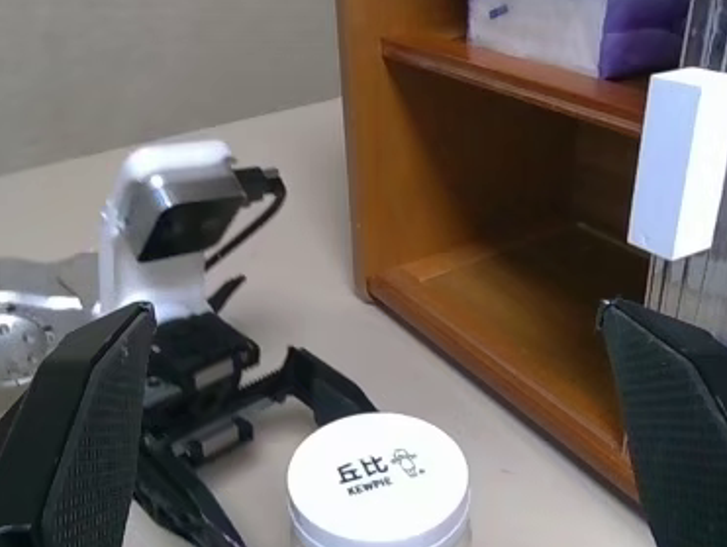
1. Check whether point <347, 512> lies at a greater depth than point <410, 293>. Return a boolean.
false
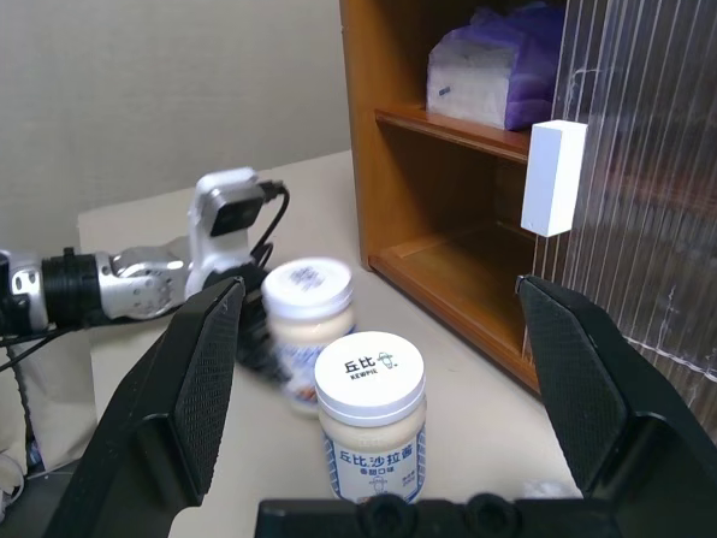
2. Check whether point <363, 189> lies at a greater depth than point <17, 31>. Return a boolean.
false
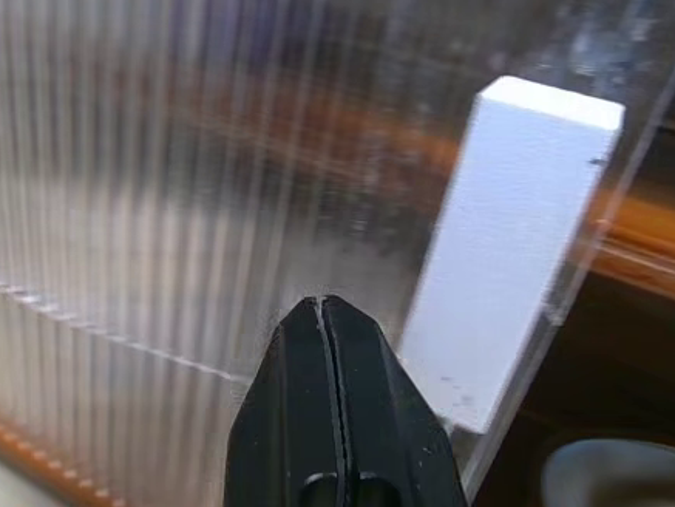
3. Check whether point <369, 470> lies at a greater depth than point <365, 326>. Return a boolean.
false
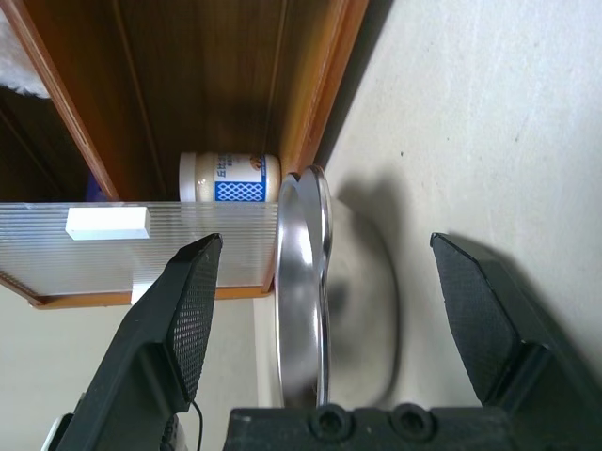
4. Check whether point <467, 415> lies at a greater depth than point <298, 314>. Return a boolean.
false
